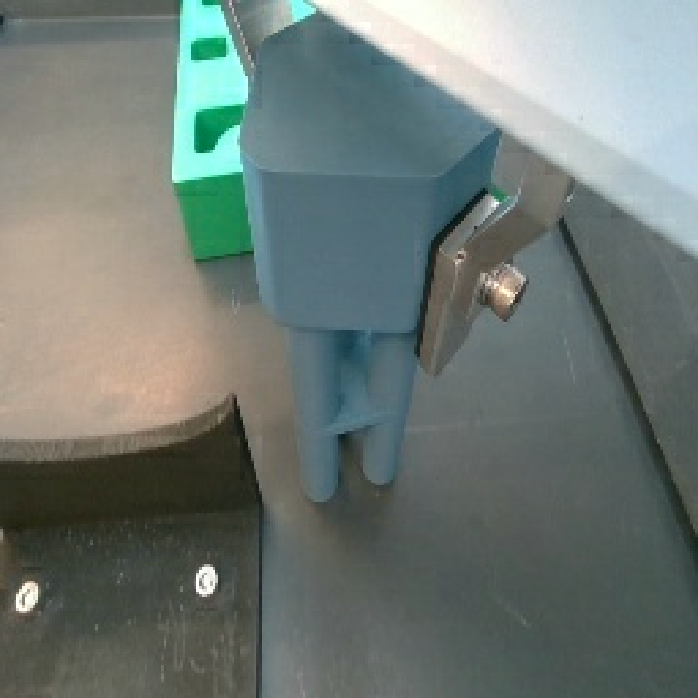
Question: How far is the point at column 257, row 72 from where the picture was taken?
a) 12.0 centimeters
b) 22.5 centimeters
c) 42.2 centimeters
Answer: a

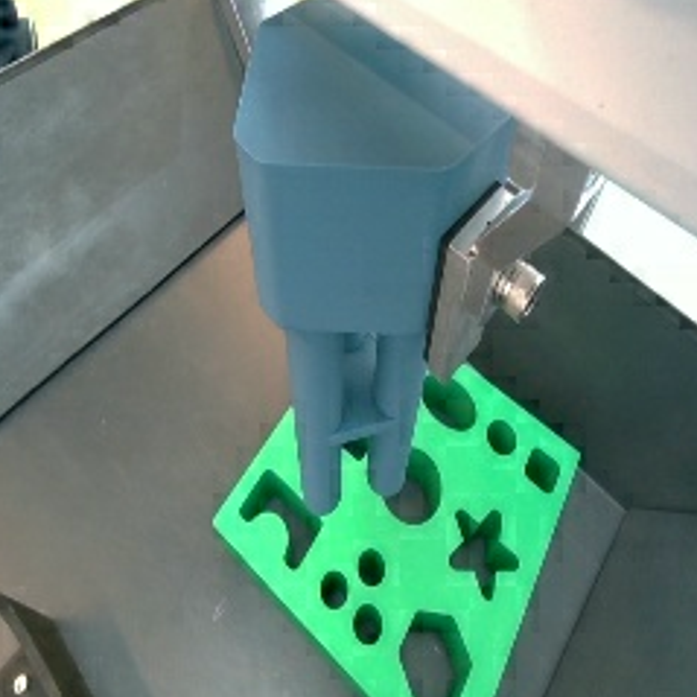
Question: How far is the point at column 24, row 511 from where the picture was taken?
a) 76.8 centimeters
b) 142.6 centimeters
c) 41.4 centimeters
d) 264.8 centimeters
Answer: c

